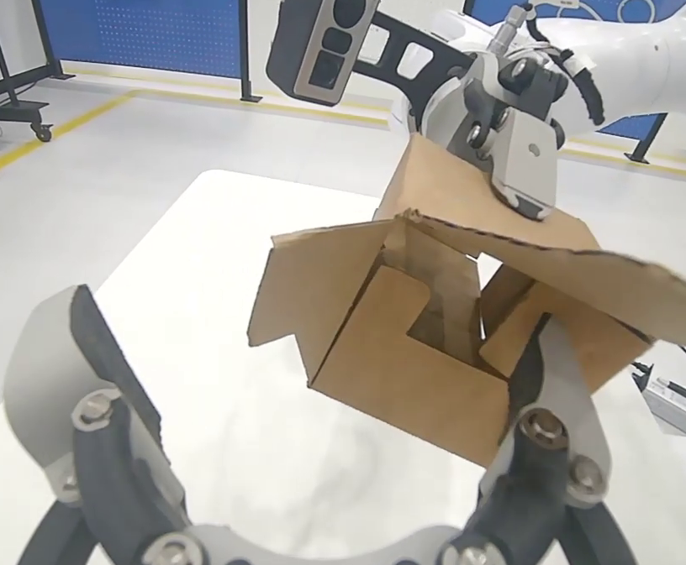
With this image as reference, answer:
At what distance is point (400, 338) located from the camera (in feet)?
0.414

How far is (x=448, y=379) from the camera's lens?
0.134 metres

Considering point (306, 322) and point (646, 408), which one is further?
point (646, 408)

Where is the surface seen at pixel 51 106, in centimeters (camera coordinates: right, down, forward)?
(-190.7, -116.1, 253.1)

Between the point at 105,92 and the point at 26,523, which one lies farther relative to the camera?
the point at 105,92

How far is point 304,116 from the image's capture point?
2.873 meters

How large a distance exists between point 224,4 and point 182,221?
2790 millimetres

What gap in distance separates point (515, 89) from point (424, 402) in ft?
0.454

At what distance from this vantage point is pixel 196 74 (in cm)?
294.7

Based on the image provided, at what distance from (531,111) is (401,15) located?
2954mm

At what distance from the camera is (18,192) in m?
1.679

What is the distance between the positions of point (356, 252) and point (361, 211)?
545mm

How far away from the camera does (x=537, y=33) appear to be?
10.62 inches

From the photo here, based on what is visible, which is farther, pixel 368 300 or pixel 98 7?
pixel 98 7

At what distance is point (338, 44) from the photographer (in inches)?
7.74

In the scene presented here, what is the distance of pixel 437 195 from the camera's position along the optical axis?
0.122m

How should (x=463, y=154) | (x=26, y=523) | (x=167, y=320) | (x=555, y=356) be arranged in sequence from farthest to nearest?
(x=167, y=320), (x=26, y=523), (x=463, y=154), (x=555, y=356)

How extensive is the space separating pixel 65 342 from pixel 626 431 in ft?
1.533

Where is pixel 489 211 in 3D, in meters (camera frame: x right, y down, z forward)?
(0.047, -0.023, 0.131)

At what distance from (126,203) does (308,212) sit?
1.427 meters

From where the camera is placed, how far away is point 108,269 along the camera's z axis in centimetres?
135.9

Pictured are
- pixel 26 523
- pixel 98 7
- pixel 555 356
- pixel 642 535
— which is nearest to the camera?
pixel 555 356

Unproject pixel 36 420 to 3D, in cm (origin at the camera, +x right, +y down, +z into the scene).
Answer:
(-5.9, 2.6, 7.2)
